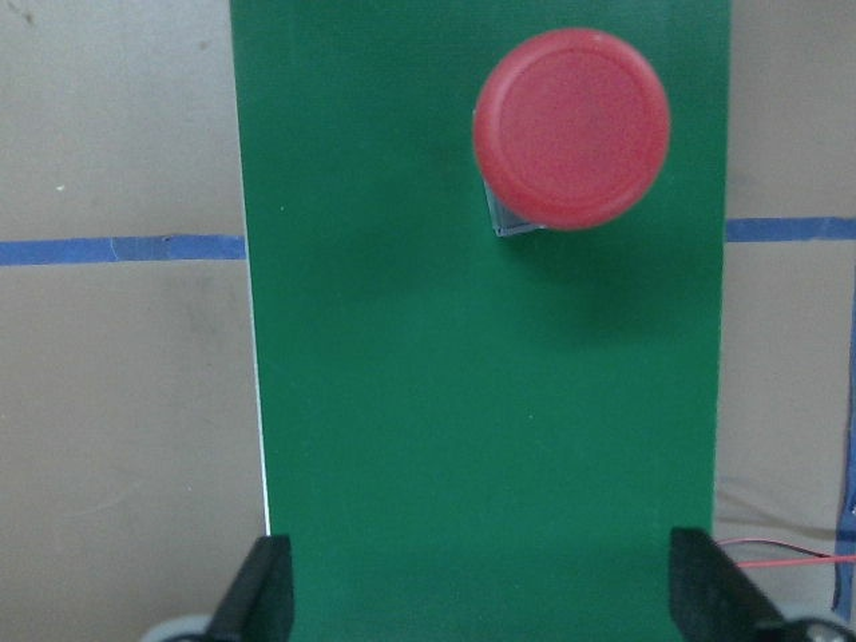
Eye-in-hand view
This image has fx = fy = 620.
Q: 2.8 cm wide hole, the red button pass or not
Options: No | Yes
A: No
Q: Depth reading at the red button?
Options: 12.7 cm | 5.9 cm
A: 12.7 cm
